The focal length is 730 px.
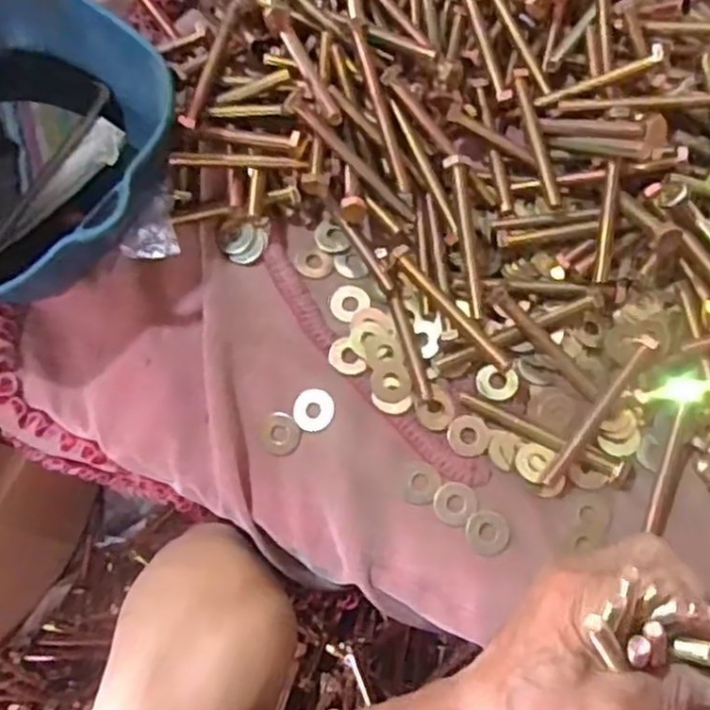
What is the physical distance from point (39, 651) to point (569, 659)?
0.622 meters

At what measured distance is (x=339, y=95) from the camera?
1.519 ft

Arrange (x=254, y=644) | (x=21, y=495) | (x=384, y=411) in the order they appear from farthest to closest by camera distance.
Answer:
(x=21, y=495) → (x=384, y=411) → (x=254, y=644)

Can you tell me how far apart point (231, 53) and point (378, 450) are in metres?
0.278

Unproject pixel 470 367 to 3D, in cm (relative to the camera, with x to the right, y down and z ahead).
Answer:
(7.0, 0.9, 43.6)

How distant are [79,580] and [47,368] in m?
0.472

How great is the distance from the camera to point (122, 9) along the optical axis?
0.515 metres

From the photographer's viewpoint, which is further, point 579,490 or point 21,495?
point 21,495

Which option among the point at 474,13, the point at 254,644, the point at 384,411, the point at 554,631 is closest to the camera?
the point at 554,631

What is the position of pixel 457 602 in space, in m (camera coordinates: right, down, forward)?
(0.059, 0.141, 0.401)

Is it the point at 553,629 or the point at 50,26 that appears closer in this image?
the point at 553,629

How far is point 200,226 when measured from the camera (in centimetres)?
47.2

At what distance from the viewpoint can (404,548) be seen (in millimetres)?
412

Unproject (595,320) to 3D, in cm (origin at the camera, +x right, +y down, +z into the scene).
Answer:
(15.0, -2.0, 44.6)

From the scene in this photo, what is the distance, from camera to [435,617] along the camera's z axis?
39.9 cm

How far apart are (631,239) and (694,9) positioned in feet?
0.673

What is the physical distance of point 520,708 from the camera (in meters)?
0.321

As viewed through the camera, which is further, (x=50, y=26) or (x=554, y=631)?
(x=50, y=26)

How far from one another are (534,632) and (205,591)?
6.80 inches

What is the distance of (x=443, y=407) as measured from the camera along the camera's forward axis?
43.2 cm

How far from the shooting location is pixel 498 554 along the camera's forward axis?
406 millimetres

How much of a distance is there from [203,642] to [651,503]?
0.260 meters

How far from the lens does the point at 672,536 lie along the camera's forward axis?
40.6 centimetres
